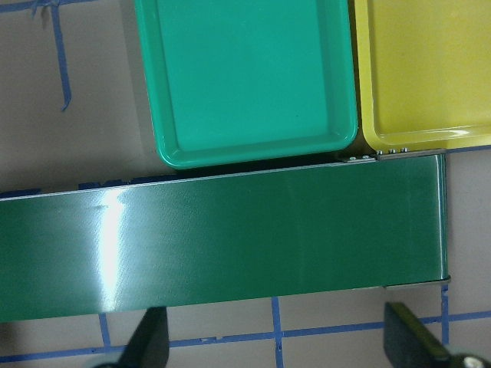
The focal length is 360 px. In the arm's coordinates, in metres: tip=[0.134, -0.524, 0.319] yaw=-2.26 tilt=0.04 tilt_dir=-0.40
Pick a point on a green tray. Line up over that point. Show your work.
Green tray: pixel (251, 80)
Where the gripper would land: (260, 217)
Error right in the picture ~ -0.007 m
Error up in the picture ~ 0.169 m
Picture right, in the arm's axes = (cos(yaw), sin(yaw)) = (cos(-2.26), sin(-2.26)) = (-0.636, -0.772)
Picture up, in the arm's axes = (-sin(yaw), cos(yaw)) = (0.772, -0.636)
Move = error right * picture right + error up * picture up = -0.007 * (-0.636, -0.772) + 0.169 * (0.772, -0.636) = (0.135, -0.102) m
New position = tip + move = (0.134, -0.524) + (0.135, -0.102) = (0.269, -0.626) m
Length of the move = sqrt(0.135**2 + (-0.102)**2) = 0.169 m
Lined up already (within 0.02 m)? 0.169 >= 0.02, so no
